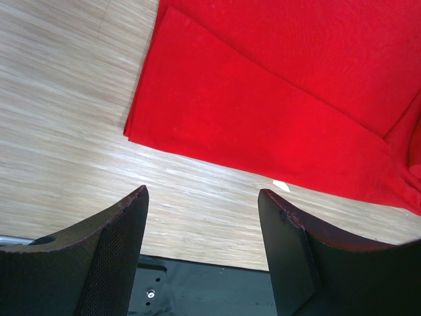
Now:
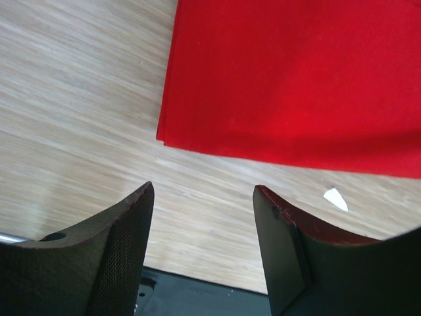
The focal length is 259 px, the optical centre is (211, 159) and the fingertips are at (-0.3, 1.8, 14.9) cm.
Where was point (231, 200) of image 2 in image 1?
[215, 193]
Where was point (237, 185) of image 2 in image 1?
[217, 181]
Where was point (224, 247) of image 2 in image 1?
[214, 231]
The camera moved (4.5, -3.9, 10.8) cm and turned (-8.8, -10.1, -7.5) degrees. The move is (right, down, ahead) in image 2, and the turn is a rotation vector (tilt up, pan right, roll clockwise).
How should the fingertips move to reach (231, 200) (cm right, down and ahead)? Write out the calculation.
Same point in image 1: (215, 193)
Lens distortion: small
Corrected for the turn = (215, 193) rotated by (8.8, 10.1, 7.5) degrees = (259, 157)
Disparity in y = 157 − 200 = -43 px
Pixels from centre = 157 − 159 = -2 px
Depth = (focal length × move down − pixels from centre × move ahead) / disparity = (259 × (-3.9) − (-2) × 10.8) / (-43) = (-1010.1 − (-21.6)) / (-43) = -988.5 / (-43) = 23.0 cm
Right of the camera = (x − centre x) × depth / focal length = (231 − 211) × 23.0 / 259 = 1.8 cm
Down from the camera = (y − centre y) × depth / focal length = (200 − 159) × 23.0 / 259 = 3.6 cm
Offset = (right, down, depth) − fingertips = (1.8, 3.6, 23.0) − (-0.3, 1.8, 14.9) = (2.1, 1.8, 8.1) cm
If I closed now, would that point be between the fingertips? no
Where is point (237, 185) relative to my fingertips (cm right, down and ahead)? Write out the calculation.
Same point in image 1: (217, 181)
Lens distortion: small
Corrected for the turn = (217, 181) rotated by (8.8, 10.1, 7.5) degrees = (263, 145)
Disparity in y = 145 − 185 = -40 px
Pixels from centre = 145 − 159 = -14 px
Depth = (focal length × move down − pixels from centre × move ahead) / disparity = (259 × (-3.9) − (-14) × 10.8) / (-40) = (-1010.1 − (-151.2)) / (-40) = -858.9 / (-40) = 21.5 cm
Right of the camera = (x − centre x) × depth / focal length = (237 − 211) × 21.5 / 259 = 2.2 cm
Down from the camera = (y − centre y) × depth / focal length = (185 − 159) × 21.5 / 259 = 2.2 cm
Offset = (right, down, depth) − fingertips = (2.2, 2.2, 21.5) − (-0.3, 1.8, 14.9) = (2.5, 0.4, 6.6) cm
If I closed now, would that point be between the fingertips? no
